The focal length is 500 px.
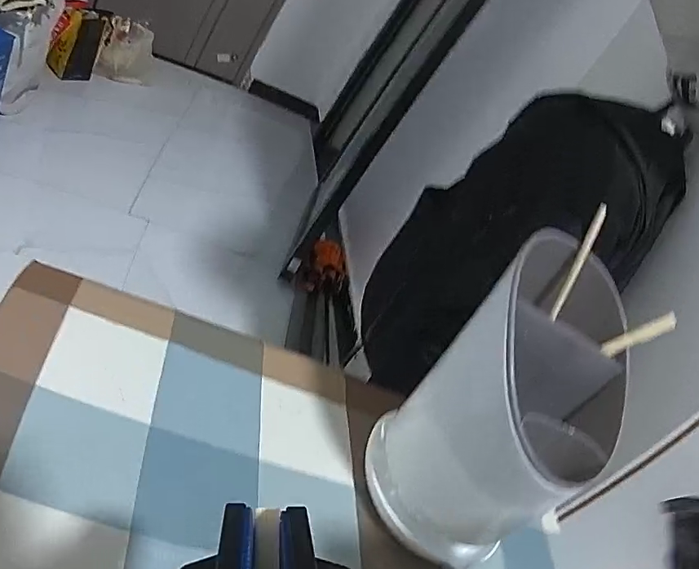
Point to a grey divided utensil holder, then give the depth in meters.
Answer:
(493, 446), 0.221 meters

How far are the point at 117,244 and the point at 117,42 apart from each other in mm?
1057

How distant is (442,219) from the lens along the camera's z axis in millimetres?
632

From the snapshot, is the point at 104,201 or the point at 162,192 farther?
the point at 162,192

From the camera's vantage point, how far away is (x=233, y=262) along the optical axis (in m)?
1.13

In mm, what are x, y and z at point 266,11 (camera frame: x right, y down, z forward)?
(-313, -1276, 2059)

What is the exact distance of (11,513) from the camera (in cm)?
15.6

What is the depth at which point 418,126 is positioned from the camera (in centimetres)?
123.6

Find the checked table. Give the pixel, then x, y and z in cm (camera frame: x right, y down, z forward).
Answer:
(132, 462), at (-10.2, 8.2, 21.1)

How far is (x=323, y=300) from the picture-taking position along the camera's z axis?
1.14m

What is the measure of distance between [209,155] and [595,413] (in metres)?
1.44

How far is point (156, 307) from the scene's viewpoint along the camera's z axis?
298mm

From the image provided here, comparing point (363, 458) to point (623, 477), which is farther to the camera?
point (623, 477)

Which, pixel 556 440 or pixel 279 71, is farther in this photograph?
pixel 279 71

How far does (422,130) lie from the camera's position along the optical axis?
3.968 feet

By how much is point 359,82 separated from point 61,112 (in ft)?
3.95

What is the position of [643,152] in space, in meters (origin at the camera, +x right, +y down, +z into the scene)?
(0.303, -0.151, 0.442)

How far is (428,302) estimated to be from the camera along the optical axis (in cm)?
57.3

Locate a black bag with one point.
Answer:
[523,234]

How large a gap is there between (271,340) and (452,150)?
55.6 cm
